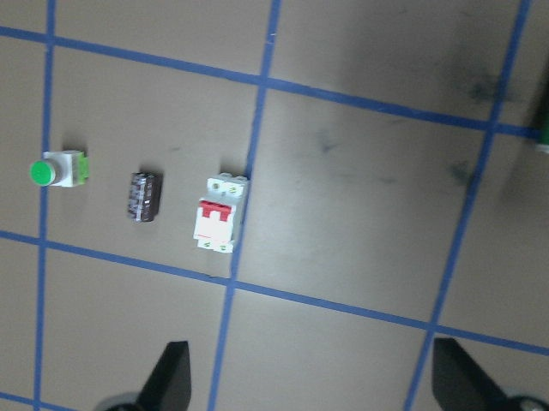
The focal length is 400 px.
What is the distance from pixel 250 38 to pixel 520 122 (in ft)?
0.975

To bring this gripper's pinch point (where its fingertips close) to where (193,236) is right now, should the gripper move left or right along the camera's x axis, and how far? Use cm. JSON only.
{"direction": "left", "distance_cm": 11.3}

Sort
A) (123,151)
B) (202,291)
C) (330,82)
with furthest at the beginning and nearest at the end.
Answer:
(202,291), (123,151), (330,82)

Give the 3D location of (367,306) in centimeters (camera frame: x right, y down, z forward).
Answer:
(10.7, 12.1, 47.5)

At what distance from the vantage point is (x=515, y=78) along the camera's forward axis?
406 mm

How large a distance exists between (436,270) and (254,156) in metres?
0.247

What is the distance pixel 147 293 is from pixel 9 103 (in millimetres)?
274

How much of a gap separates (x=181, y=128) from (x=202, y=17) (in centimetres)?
11.9

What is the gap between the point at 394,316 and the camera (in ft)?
1.556

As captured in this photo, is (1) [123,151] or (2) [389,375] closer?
(1) [123,151]

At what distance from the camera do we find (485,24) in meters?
0.397

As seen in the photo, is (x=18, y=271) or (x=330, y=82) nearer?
(x=330, y=82)

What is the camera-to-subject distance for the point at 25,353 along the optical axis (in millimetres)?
527

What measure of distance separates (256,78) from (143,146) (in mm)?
151

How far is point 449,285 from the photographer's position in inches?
18.18

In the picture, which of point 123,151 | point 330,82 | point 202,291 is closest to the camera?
point 330,82

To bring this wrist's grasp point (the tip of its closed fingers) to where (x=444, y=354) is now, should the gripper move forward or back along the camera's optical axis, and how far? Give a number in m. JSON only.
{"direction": "back", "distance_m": 0.026}

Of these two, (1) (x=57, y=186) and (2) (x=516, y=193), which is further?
(1) (x=57, y=186)

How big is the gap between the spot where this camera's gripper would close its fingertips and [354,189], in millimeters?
304

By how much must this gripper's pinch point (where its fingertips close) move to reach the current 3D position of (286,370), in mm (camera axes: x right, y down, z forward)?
(-2, 151, 341)

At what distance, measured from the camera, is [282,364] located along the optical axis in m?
0.500

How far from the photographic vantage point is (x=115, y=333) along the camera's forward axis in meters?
0.510

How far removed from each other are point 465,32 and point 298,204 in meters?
0.247

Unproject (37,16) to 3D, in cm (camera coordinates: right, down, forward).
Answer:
(-26.3, -20.6, 43.0)

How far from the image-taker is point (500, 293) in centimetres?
45.9

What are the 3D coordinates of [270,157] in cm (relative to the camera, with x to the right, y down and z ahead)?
(-0.9, -5.4, 44.5)

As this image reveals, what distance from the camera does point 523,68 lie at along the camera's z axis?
403 millimetres
